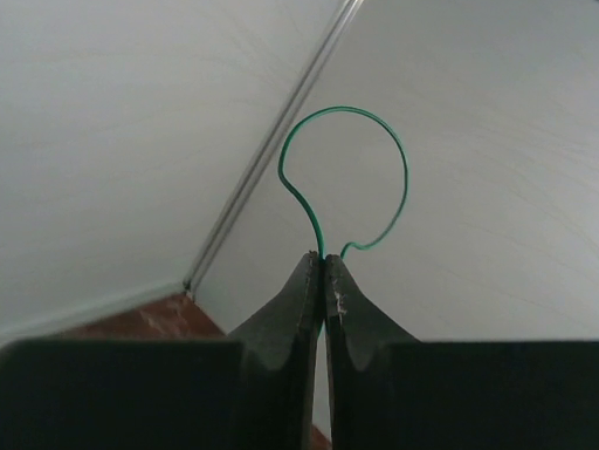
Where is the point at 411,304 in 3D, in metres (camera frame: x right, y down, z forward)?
(0.215, 0.151, 0.877)

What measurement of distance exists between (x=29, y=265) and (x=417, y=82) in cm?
69.9

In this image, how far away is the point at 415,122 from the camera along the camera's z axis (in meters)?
0.826

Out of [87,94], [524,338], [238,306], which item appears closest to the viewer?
[87,94]

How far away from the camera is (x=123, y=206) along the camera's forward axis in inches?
29.82

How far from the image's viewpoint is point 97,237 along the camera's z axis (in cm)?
76.4

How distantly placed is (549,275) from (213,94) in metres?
0.631

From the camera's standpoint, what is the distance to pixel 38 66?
495 mm

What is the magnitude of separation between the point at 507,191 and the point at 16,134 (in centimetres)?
72.1

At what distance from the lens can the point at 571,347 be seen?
0.034 m

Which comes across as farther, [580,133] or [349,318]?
[580,133]

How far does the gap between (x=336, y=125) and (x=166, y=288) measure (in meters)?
0.525

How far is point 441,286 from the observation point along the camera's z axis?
0.844 m

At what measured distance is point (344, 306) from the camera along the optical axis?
0.099m

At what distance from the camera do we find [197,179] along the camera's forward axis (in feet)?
2.814

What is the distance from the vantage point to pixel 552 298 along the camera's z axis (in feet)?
2.479

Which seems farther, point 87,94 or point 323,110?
point 323,110

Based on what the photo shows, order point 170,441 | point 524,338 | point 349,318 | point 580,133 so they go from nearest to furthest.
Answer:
point 170,441 → point 349,318 → point 580,133 → point 524,338

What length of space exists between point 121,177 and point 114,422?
0.724 metres

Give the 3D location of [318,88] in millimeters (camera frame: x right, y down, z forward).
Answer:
(39, -275, 912)

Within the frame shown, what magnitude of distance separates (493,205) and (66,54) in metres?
0.675

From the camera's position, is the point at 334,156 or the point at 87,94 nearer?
the point at 87,94

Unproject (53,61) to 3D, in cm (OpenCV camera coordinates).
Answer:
(-26.9, -17.9, 50.3)
